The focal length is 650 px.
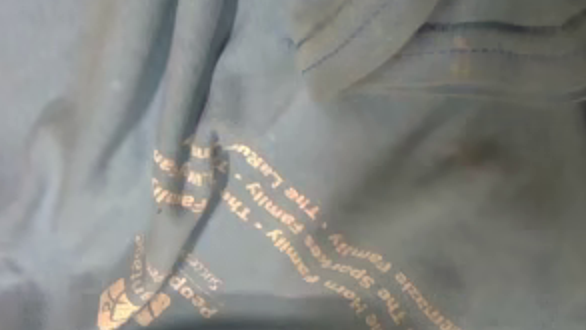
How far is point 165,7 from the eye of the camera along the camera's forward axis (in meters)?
0.186

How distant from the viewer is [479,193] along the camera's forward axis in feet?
0.570

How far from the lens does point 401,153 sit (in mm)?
179

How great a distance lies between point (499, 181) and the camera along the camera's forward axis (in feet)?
0.558

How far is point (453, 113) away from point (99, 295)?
0.142m

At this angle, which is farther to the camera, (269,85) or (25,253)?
(25,253)

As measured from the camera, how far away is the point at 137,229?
22.3 centimetres

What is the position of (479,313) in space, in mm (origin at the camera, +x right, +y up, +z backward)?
(55, -44, -187)

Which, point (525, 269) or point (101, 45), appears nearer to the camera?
point (525, 269)

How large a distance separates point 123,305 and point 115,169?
0.171 ft

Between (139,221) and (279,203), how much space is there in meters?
0.051

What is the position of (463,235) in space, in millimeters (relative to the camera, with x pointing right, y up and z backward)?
(49, -20, -180)

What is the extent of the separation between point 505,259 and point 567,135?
0.134ft

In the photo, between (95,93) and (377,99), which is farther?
(95,93)

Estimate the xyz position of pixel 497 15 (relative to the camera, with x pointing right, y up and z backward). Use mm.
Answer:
(51, 37, -155)

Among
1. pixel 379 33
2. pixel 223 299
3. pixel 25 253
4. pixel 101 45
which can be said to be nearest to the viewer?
pixel 379 33

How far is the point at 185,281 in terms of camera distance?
0.224 meters

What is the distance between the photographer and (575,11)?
14.3 cm

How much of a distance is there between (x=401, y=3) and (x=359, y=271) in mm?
81

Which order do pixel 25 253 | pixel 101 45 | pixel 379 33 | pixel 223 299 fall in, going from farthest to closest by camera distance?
pixel 25 253, pixel 223 299, pixel 101 45, pixel 379 33

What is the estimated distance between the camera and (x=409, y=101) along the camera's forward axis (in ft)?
0.567

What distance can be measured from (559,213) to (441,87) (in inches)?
1.84

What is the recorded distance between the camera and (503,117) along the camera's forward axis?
6.45 inches
